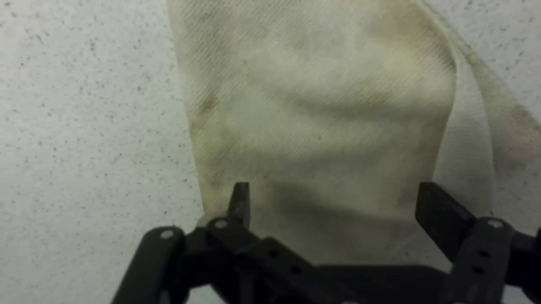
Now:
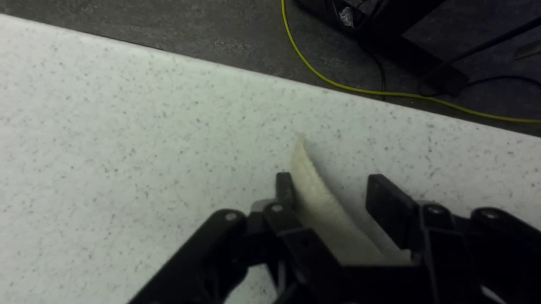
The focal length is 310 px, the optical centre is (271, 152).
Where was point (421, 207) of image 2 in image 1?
on the gripper
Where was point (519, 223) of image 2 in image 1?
on the gripper
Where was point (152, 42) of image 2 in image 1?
out of view
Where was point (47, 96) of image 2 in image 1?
out of view
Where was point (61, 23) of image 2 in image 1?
out of view
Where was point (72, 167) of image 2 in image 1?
out of view
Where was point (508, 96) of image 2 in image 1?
out of view
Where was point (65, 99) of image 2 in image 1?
out of view
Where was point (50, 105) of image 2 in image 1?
out of view
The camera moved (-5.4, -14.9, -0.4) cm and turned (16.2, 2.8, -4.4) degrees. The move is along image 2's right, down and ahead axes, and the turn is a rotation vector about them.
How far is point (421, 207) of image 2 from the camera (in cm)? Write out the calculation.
Match in image 1: it moves with the camera, so can't triangulate
Depth ≈ 12.5 cm
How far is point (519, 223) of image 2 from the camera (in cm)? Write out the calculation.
Match in image 1: it moves with the camera, so can't triangulate
Depth ≈ 11.4 cm
